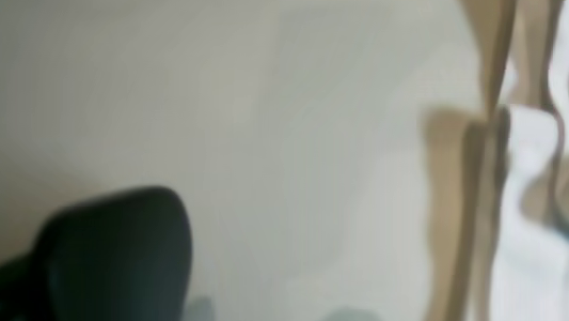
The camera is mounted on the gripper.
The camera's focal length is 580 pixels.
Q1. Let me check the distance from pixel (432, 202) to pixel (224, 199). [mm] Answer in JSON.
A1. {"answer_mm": 70}

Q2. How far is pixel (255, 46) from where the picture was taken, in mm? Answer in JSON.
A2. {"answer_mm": 209}

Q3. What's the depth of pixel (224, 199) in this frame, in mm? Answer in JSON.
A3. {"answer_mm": 193}

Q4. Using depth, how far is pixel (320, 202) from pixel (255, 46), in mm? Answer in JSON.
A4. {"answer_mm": 56}

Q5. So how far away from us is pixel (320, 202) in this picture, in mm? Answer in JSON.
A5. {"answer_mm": 197}

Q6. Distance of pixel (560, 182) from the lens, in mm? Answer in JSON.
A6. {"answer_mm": 197}

